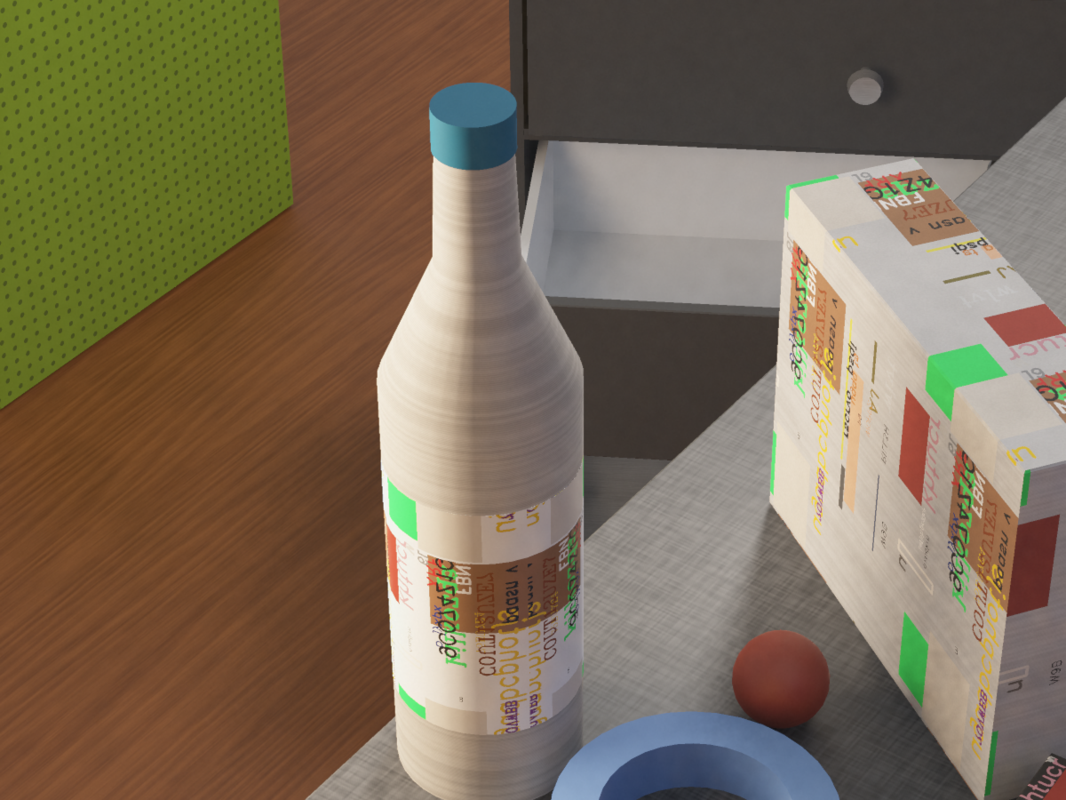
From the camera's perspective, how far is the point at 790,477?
1.216 meters

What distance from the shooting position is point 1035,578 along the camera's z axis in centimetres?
102.6

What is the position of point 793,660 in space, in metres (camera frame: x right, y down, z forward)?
(0.105, 0.104, 1.108)

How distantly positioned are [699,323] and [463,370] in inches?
41.35

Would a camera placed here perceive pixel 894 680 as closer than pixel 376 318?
Yes

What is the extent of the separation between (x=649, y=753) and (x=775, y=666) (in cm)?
6.4

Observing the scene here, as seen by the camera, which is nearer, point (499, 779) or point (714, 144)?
point (499, 779)

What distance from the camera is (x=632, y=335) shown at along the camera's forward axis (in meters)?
2.031

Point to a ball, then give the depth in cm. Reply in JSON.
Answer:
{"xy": [781, 679], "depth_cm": 110.6}

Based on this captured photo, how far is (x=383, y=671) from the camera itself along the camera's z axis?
2.379 meters

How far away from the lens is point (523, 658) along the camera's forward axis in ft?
3.454

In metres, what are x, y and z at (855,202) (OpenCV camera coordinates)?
(0.132, -0.081, 1.134)

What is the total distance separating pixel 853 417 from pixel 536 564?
175 millimetres

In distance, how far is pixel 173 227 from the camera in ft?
9.198

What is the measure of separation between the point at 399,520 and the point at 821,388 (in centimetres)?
22.0

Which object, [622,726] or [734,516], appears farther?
[734,516]

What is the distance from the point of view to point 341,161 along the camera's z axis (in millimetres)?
3038

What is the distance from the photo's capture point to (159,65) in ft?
8.838
